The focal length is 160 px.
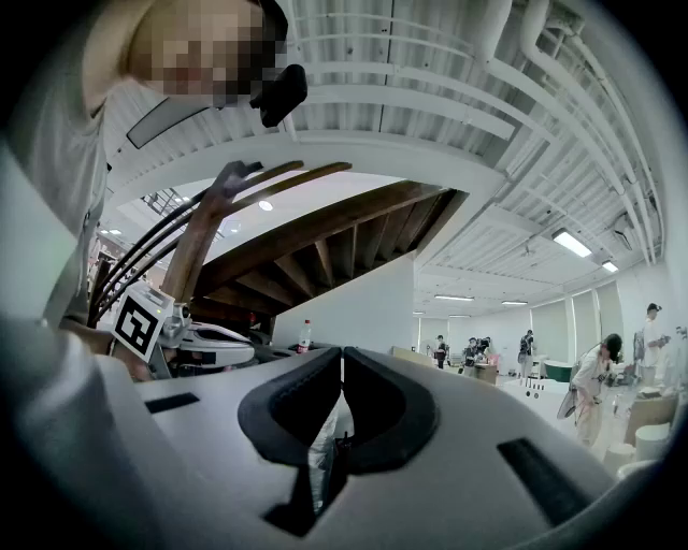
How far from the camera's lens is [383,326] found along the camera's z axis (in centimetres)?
201.0

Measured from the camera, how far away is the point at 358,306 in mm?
2048

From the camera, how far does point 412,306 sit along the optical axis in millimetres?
2128

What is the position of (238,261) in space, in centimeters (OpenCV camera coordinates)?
(-65.8, -6.0, 88.0)

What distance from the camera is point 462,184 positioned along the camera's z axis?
99.4 cm

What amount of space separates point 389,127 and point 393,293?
6.027 feet

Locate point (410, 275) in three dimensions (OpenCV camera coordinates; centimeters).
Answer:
(90.3, 5.8, 224.3)

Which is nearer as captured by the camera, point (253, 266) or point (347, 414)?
point (253, 266)

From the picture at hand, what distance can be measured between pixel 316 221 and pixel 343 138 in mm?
592

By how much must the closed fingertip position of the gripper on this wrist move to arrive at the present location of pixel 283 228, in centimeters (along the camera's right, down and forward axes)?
(-38.3, -31.8, 83.8)

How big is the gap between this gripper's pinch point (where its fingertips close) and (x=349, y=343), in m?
1.992

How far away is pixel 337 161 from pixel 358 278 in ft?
4.668

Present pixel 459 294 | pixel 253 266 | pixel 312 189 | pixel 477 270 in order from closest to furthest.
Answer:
pixel 253 266
pixel 312 189
pixel 477 270
pixel 459 294

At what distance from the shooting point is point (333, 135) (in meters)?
0.905

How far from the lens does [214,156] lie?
0.972 m

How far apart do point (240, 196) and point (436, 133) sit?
1.510 metres

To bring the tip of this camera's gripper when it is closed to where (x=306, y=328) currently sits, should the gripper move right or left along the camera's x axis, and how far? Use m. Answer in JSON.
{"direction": "left", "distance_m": 0.215}

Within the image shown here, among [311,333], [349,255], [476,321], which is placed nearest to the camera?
[349,255]

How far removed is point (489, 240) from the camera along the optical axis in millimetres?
1893

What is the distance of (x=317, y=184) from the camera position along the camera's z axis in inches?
41.49

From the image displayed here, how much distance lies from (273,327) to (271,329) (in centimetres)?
4.5

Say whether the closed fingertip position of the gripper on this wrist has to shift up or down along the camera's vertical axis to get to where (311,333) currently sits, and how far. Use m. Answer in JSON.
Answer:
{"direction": "down", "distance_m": 0.719}

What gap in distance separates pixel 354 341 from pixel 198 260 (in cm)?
177.5

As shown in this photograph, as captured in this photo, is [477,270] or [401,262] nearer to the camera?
[401,262]

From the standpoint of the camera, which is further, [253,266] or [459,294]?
[459,294]

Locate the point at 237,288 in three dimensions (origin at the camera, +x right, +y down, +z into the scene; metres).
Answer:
(-0.911, 0.141, 1.203)

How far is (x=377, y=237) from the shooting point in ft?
4.666
